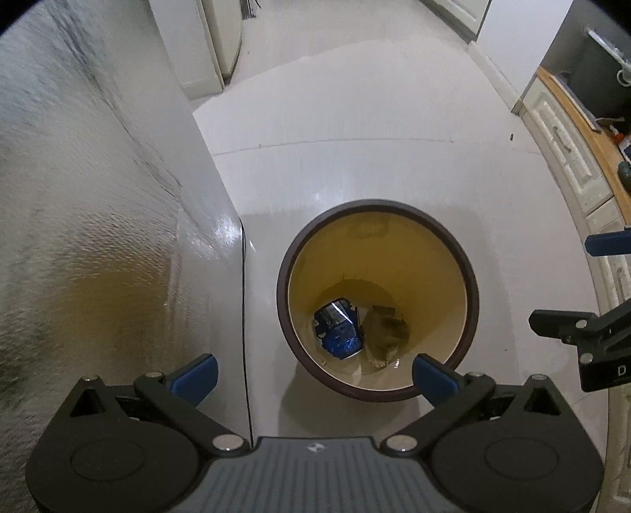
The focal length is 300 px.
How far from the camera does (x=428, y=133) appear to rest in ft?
2.439

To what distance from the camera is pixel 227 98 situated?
31.01 inches

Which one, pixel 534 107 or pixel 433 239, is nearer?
pixel 433 239

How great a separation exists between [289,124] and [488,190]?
593 millimetres

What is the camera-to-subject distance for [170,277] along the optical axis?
9.59 inches

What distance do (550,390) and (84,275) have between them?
0.702 ft

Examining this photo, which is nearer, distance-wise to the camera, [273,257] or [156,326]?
[156,326]

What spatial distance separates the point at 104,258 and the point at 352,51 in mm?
1203

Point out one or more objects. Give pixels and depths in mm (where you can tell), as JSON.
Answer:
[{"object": "round trash bin", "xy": [471, 300], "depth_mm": 338}, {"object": "crumpled brown paper", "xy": [385, 332], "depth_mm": 580}, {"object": "black cable", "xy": [243, 315]}, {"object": "crushed blue can", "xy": [337, 328], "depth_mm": 536}, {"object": "tall silver textured appliance", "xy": [91, 221], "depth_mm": 130}]

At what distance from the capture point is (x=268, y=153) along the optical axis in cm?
71.4

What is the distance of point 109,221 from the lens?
149 millimetres

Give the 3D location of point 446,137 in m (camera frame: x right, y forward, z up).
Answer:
(0.398, 0.742, 0.456)

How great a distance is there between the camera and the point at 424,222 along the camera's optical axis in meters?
0.374

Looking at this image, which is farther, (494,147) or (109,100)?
(494,147)

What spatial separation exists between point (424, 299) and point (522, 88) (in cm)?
99.7

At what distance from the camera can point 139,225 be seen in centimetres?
18.8

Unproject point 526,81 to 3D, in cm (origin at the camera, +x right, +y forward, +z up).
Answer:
(78.2, 66.5, 76.6)

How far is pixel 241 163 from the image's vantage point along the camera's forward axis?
706mm
